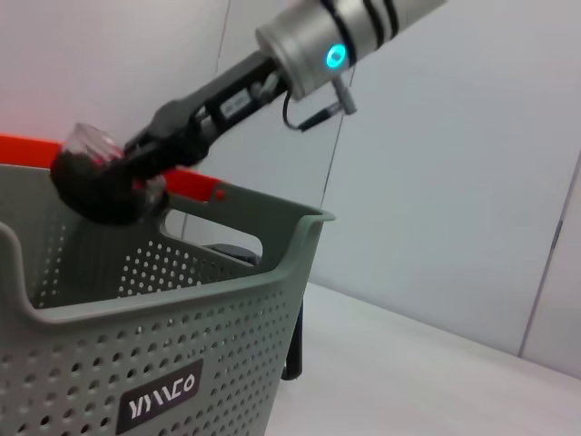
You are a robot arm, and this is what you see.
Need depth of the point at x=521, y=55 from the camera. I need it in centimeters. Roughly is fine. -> 83
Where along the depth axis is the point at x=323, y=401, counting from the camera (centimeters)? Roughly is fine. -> 54
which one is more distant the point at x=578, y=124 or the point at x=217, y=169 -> point at x=217, y=169
